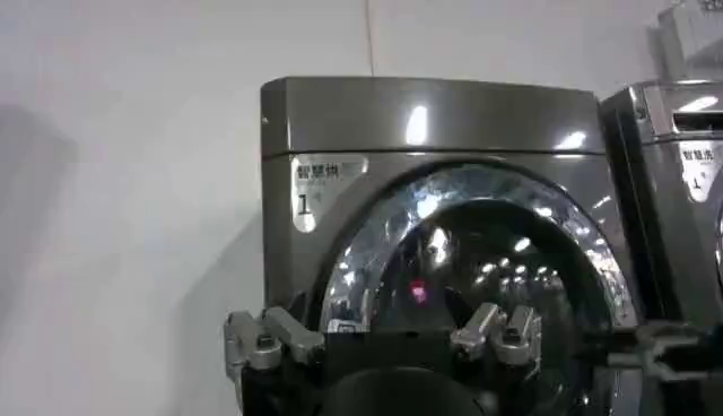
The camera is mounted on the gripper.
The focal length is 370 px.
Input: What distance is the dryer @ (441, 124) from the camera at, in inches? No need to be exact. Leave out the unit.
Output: 25
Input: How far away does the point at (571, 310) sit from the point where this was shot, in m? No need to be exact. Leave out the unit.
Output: 0.64
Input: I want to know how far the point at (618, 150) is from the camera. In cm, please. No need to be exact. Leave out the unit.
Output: 83
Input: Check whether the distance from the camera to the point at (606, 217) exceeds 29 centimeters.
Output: yes
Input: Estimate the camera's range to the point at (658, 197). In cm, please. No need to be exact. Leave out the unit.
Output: 75
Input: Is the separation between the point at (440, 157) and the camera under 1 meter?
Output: yes
